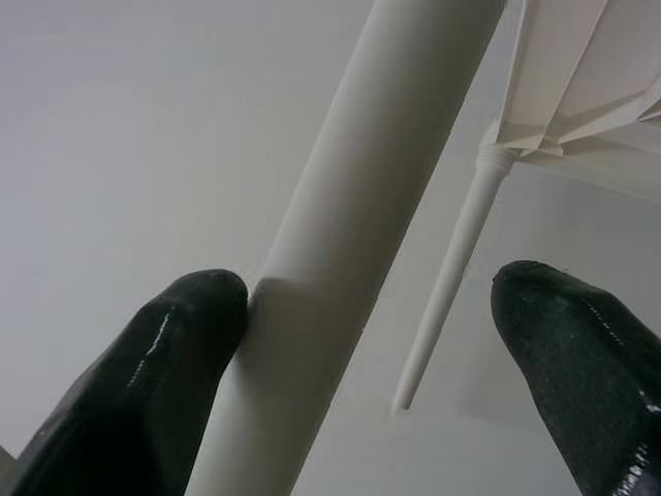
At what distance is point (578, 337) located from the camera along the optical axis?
0.069 meters

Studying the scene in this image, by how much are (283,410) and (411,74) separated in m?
0.078

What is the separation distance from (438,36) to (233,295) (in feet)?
0.227

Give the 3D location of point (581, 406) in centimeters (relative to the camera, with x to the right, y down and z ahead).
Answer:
(4.0, 2.6, 6.8)

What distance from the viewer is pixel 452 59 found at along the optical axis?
0.297 feet

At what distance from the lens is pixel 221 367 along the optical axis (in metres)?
0.082

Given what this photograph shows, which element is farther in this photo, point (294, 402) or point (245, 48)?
point (245, 48)

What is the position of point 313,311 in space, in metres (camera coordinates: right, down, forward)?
(-0.005, 0.014, 0.091)

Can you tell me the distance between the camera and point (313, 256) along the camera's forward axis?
0.092m

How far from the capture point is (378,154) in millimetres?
90

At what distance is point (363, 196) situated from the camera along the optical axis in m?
0.090

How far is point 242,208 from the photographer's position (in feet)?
1.774

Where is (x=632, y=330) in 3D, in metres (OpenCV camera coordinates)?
(0.045, 0.013, 0.064)

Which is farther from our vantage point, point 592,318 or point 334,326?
point 334,326

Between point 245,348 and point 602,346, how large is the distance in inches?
2.64

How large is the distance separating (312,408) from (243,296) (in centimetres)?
3.0

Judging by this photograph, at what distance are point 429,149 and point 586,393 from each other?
5.6cm

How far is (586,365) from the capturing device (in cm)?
6.7

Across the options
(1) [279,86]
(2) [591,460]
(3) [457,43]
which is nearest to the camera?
(2) [591,460]

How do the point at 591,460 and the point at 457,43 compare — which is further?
the point at 457,43

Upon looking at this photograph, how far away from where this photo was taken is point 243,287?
0.296 feet

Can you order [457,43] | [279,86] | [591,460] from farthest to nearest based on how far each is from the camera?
[279,86]
[457,43]
[591,460]
